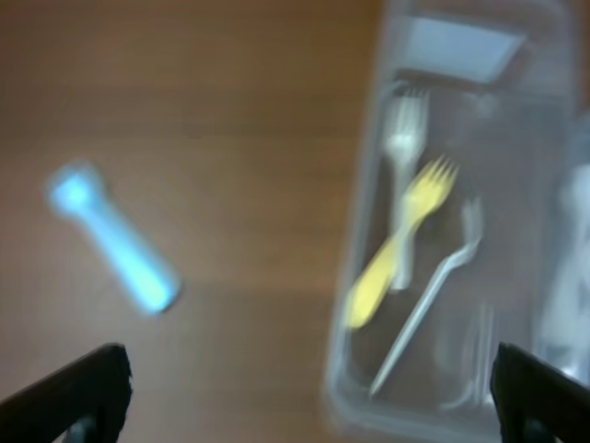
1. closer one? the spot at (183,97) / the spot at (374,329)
The spot at (374,329).
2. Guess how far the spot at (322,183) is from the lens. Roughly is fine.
Approximately 34 cm.
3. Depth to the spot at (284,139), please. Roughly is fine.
Approximately 36 cm.
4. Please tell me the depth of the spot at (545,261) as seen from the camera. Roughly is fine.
Approximately 32 cm.
